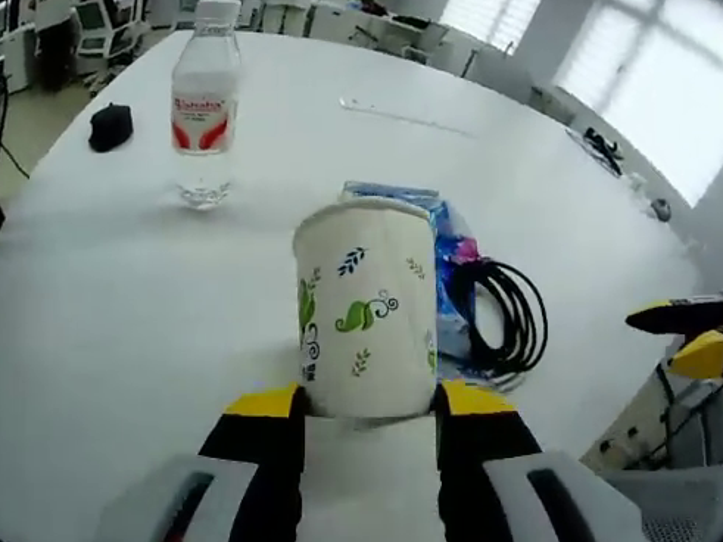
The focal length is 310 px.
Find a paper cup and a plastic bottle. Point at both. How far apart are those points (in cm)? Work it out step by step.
Paper cup: at (364, 251), depth ≈ 11.0 cm
Plastic bottle: at (206, 74), depth ≈ 16.5 cm
Difference across the image ≈ 16.2 cm
Depth difference = 16.5 - 11.0 = 5.5 cm
Total distance = √(difference across the image² + depth difference²) = √(16.2² + 5.5²) = 17.1 cm
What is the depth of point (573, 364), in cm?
26.3
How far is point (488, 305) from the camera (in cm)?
28.0
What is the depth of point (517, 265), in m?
0.34
